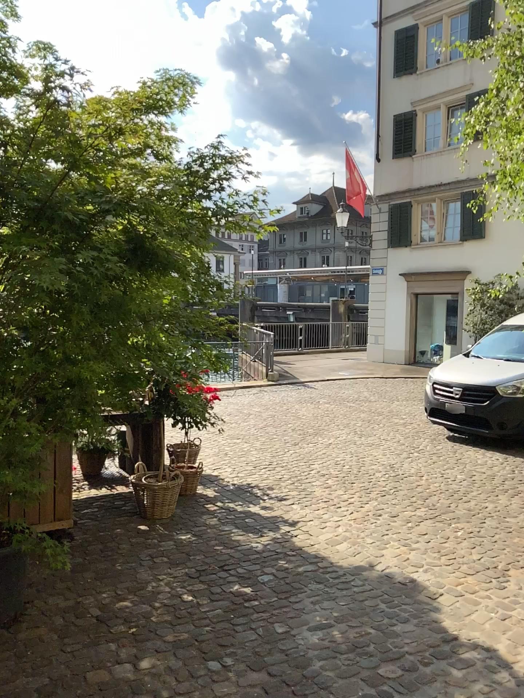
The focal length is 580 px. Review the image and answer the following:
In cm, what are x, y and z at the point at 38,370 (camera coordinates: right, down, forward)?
(-112, 12, 290)

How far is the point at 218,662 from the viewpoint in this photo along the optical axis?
2.59 m

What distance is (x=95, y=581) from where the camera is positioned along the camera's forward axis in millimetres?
3398

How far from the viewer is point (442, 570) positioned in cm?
359

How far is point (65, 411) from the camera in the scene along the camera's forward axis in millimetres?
3107

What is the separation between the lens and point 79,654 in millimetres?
2641

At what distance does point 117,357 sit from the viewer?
3154mm

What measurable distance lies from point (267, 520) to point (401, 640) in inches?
72.1

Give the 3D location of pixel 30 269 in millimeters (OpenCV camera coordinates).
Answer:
(-961, -318, 2389)

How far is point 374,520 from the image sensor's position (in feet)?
14.6

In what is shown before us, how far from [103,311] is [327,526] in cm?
245

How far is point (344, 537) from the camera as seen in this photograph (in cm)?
414

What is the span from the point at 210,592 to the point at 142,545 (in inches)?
34.2

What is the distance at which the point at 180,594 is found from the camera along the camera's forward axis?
10.7ft

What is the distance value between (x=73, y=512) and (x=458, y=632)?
3.07m

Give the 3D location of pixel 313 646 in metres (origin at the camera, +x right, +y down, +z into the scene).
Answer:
(0.24, 1.41, 2.73)
